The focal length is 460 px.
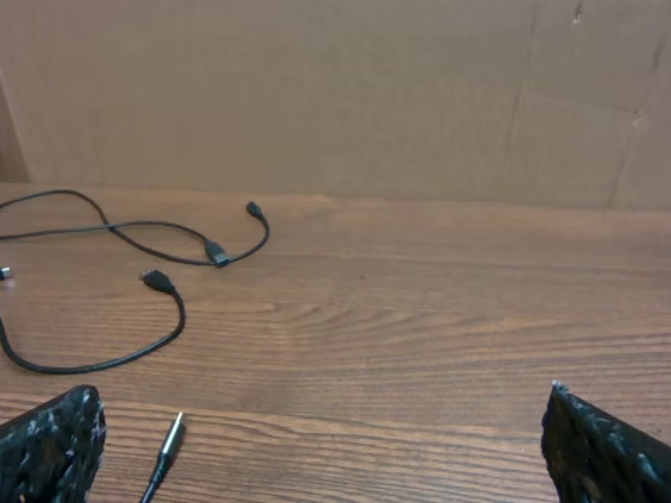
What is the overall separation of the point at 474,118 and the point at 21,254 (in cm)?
54.4

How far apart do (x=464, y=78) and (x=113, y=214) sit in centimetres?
46.4

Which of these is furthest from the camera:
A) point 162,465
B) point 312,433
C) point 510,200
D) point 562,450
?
point 510,200

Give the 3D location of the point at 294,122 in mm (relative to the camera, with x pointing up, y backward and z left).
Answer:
(167, -587, 53)

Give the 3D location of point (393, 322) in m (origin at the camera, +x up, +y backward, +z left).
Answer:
(-0.060, -0.389, -0.049)

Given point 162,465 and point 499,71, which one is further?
point 499,71

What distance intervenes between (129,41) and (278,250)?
13.01 inches

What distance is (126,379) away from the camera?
1.072 ft

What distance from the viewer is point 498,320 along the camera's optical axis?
391mm

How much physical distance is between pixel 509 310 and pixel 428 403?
0.139m

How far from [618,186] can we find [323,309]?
44.5 cm

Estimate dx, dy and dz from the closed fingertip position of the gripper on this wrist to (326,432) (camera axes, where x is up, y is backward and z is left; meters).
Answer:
(-0.082, -0.195, 0.004)

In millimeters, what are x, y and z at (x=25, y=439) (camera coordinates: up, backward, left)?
(-30, -70, 49)

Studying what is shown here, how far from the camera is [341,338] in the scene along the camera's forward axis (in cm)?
36.8

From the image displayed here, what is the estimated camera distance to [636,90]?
0.536 m

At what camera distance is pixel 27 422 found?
2.86 inches

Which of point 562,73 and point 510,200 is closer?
point 562,73

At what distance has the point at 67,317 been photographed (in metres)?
0.387

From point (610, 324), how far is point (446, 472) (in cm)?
22.0

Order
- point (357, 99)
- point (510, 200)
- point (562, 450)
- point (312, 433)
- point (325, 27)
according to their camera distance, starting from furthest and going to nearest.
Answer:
point (510, 200), point (357, 99), point (325, 27), point (312, 433), point (562, 450)

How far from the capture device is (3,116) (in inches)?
24.33

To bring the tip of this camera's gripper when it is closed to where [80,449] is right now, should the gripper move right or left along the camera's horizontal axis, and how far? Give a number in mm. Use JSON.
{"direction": "left", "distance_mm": 47}

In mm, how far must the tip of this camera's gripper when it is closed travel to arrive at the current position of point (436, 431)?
224

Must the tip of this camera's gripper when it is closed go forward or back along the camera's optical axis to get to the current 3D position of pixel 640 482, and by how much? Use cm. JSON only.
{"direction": "back", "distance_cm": 2.7}

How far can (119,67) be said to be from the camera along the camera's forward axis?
57.3 cm

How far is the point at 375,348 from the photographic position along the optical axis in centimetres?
35.9

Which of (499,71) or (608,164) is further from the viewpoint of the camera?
(608,164)
